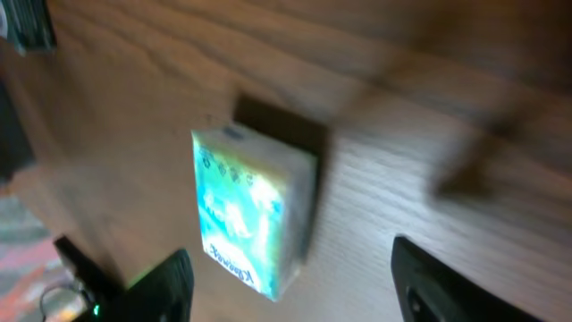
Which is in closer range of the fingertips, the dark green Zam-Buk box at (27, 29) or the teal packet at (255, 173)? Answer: The teal packet
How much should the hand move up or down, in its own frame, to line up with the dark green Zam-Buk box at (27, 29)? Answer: Up 7.0 cm
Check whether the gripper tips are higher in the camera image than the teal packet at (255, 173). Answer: No
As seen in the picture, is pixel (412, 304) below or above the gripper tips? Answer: Below
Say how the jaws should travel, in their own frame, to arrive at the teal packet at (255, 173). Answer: Left 1.1 cm, then up 2.1 cm, then forward 2.5 cm
